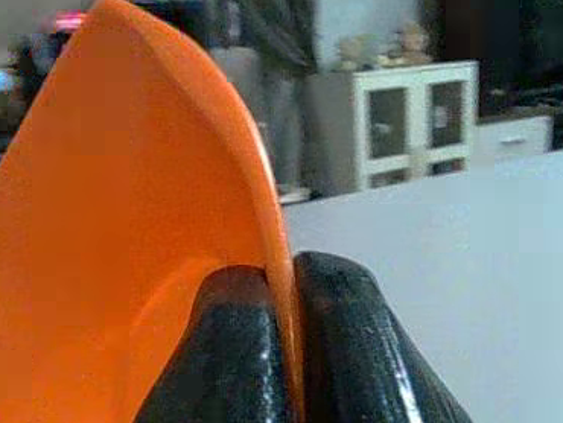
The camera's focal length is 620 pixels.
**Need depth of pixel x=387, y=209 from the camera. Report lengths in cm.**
About 97.6 centimeters.

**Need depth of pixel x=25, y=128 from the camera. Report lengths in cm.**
About 16.8 centimeters.

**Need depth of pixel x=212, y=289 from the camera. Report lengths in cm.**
About 8.0 centimeters.

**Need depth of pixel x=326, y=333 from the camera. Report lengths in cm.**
About 7.1 centimeters.

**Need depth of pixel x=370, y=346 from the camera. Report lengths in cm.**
About 6.8 centimeters.

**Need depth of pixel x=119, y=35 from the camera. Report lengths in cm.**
About 12.6 centimeters.

